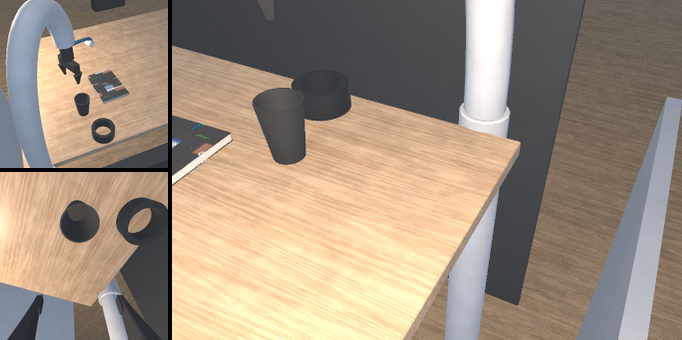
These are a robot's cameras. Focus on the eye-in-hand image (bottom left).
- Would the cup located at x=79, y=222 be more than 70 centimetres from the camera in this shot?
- No
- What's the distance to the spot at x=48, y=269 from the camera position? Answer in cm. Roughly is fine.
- 42 centimetres
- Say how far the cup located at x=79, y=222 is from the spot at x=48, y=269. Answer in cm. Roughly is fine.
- 19 centimetres
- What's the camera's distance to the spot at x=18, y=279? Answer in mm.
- 426 millimetres
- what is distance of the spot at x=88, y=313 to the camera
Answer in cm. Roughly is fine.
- 193 centimetres
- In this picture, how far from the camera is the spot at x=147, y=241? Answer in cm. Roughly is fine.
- 34 centimetres
